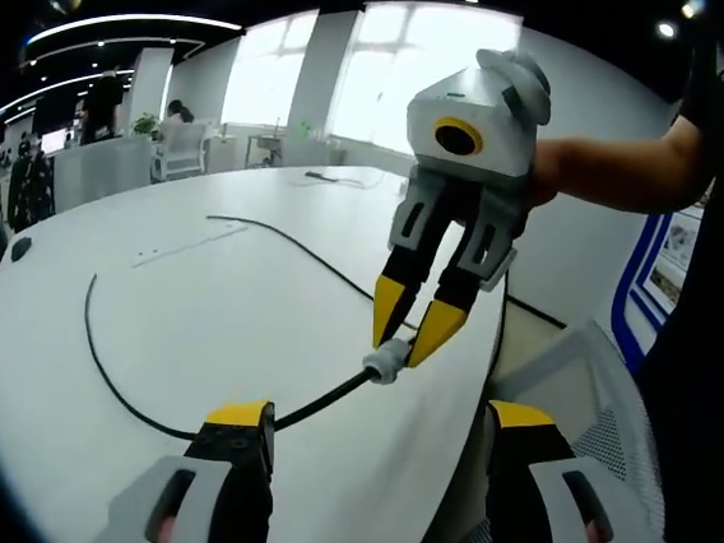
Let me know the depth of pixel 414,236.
~0.175 m.
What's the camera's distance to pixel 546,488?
~0.040 m.
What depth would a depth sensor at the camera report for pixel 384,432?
~0.241 m.
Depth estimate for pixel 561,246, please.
~1.908 m.
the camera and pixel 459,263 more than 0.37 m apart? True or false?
False.
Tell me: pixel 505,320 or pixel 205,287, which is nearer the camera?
Pixel 205,287.
